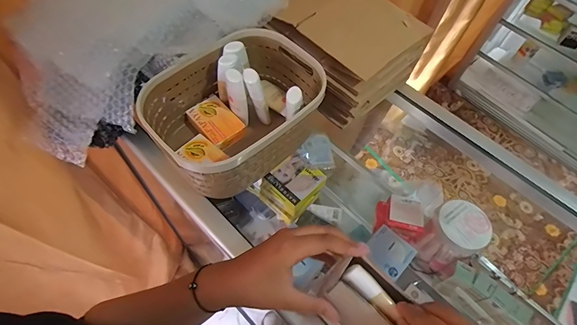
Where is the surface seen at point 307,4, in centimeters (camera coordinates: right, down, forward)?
(2.7, -22.7, 48.7)

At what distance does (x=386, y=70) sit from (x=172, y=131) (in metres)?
0.31

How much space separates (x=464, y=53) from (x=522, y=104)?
0.43 meters

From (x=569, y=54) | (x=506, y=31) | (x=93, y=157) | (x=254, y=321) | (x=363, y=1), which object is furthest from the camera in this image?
(x=506, y=31)

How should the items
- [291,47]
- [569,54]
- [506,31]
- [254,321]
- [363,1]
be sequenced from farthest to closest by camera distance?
1. [506,31]
2. [569,54]
3. [254,321]
4. [363,1]
5. [291,47]

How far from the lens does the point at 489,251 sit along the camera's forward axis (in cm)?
147.1

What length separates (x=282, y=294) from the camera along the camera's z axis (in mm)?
321

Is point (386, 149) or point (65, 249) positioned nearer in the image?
point (65, 249)

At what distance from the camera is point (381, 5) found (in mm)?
506

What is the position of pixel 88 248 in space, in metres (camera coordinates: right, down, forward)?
(-0.425, 0.183, 0.719)

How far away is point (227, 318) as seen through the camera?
50.28 inches

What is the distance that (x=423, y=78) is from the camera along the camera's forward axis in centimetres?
135.6

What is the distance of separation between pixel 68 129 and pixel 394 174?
1.44 metres

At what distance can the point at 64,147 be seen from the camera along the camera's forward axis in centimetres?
45.7

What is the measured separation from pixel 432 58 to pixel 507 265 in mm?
926

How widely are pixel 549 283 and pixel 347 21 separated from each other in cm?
151.2

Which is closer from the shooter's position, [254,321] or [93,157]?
[93,157]

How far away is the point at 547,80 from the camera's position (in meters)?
1.58

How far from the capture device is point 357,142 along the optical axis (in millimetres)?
1254

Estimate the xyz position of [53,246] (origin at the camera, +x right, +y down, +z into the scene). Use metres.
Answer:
(-0.445, 0.160, 0.642)

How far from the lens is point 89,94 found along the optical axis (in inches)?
16.81

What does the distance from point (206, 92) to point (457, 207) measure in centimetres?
43.4

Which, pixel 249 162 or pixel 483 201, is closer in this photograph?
pixel 249 162
